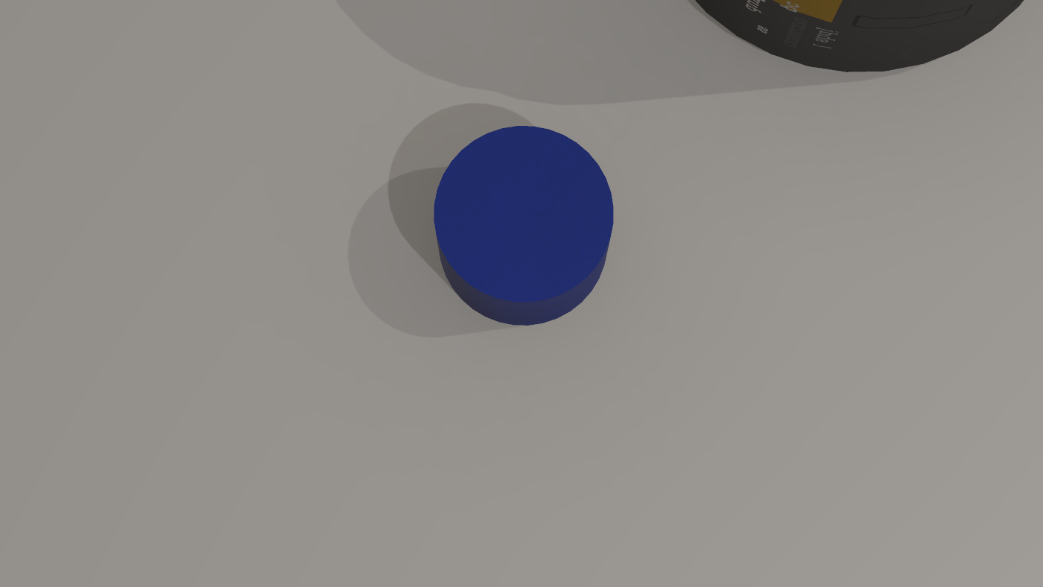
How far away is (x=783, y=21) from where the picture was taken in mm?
426

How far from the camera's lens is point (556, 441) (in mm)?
442

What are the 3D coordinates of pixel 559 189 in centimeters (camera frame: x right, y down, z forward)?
(0.7, -1.9, 42.1)

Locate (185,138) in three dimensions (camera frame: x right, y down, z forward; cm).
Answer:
(-6.6, -3.0, 45.1)

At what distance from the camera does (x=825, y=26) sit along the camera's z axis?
421 millimetres

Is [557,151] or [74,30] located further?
[74,30]

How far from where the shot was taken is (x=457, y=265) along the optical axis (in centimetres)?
41.9

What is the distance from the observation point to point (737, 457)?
0.441m

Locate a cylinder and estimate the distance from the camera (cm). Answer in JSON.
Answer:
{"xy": [523, 224], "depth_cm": 42.0}

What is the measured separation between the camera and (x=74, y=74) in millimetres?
453

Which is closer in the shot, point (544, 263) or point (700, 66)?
point (544, 263)

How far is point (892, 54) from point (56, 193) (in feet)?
0.536

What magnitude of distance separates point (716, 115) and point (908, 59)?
39mm

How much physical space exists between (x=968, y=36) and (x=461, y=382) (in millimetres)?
117

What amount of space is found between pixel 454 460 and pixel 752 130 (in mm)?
87

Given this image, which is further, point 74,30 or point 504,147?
point 74,30

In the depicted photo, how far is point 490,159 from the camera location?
42.2 cm

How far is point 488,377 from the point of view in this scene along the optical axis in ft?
1.455
